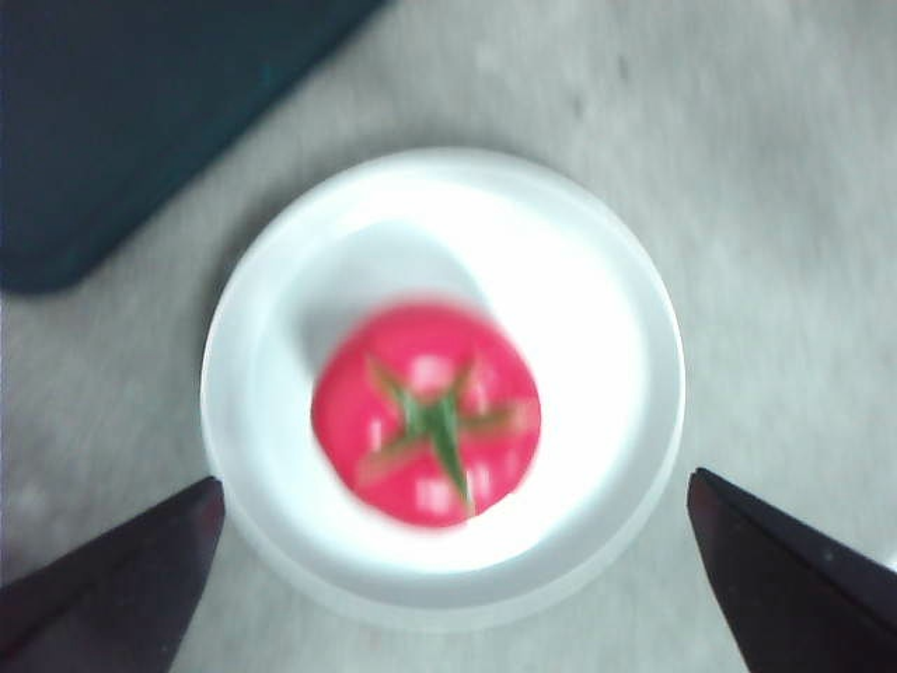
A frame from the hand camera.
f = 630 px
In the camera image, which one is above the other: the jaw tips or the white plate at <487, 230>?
The white plate at <487, 230>
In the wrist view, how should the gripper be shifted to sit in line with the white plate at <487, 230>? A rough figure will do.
Right 0 inches and up 1 inch
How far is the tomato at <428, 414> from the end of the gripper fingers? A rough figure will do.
About 3 inches
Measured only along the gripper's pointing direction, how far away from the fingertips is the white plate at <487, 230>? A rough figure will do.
About 6 inches
